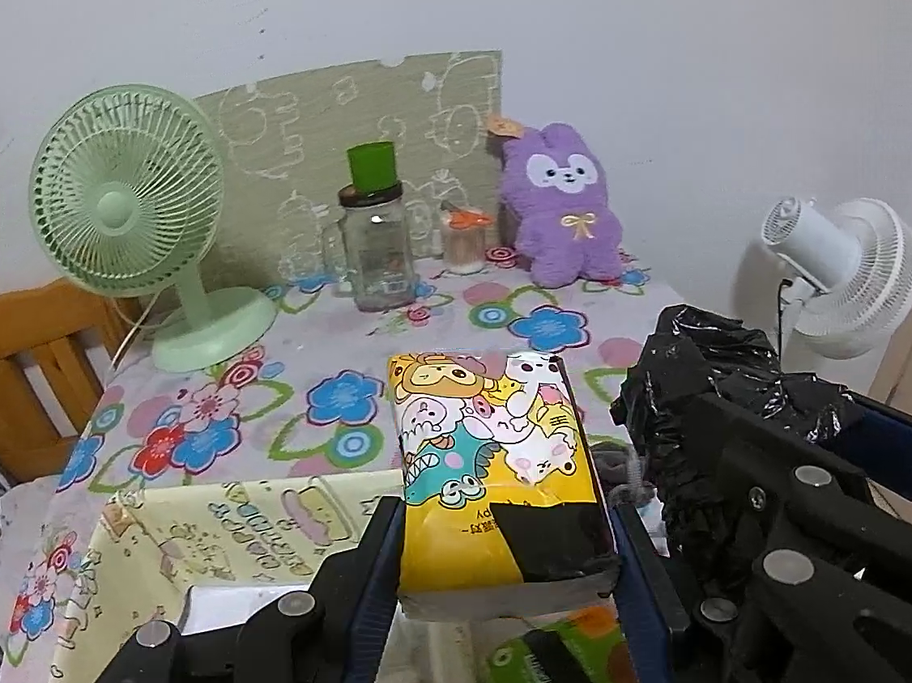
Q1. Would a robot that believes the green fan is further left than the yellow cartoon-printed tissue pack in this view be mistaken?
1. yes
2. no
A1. 2.

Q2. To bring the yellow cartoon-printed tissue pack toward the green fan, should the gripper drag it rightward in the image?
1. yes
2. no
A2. 2.

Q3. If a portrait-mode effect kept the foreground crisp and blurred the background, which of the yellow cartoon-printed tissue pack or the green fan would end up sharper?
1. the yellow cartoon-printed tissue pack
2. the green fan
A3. 1.

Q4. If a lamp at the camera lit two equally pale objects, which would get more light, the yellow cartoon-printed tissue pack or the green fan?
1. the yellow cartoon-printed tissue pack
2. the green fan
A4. 1.

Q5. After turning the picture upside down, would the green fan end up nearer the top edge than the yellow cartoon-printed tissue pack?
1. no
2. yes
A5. 1.

